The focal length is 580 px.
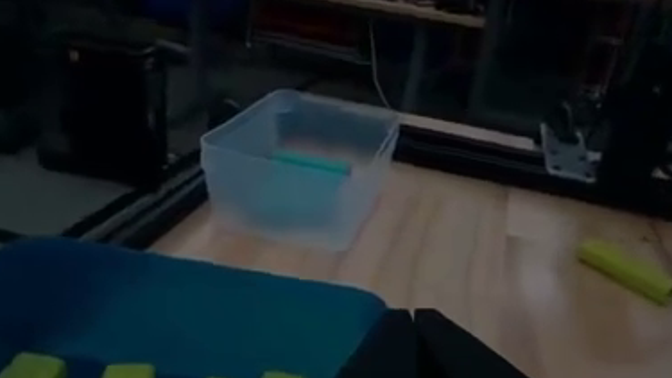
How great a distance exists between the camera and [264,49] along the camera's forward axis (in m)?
3.744

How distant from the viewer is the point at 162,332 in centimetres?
29.1

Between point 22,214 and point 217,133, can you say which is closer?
point 217,133

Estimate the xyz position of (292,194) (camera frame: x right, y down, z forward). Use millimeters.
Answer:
(-30, 4, 417)

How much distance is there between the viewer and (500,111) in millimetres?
2692

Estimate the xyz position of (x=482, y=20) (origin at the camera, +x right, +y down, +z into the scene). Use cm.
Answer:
(63.3, -71.9, 252.4)

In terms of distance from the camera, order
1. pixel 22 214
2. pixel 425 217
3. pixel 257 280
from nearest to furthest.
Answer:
pixel 257 280 < pixel 425 217 < pixel 22 214

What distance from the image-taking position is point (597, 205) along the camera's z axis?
57.8 centimetres

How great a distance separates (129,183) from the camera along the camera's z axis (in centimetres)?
238.4

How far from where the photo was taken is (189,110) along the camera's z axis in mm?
3028

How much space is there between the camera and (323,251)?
0.434m

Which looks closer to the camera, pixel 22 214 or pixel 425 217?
pixel 425 217

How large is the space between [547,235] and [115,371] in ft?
1.220

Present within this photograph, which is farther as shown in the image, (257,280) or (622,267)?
(622,267)

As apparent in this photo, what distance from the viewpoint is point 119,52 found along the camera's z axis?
87.86 inches

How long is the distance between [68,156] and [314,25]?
1.690m

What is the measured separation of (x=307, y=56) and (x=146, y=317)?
3521 mm

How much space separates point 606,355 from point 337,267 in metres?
0.187

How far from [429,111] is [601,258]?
256.7 centimetres

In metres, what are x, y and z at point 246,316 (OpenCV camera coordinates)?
(-0.043, 0.062, 0.281)

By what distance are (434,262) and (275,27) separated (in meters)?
3.347

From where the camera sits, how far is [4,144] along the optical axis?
2467mm

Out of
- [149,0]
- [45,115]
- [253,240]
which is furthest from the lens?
[149,0]
